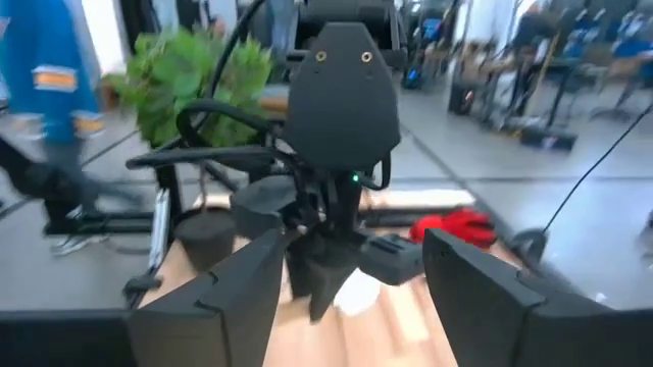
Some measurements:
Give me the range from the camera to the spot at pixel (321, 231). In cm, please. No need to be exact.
~26 centimetres
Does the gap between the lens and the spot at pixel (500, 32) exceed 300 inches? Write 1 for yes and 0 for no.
0
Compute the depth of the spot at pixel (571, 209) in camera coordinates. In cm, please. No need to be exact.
~267 centimetres
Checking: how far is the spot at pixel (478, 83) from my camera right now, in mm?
~5099 millimetres
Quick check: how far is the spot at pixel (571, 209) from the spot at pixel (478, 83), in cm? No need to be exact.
~304 centimetres
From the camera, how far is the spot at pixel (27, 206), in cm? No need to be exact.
~243 centimetres
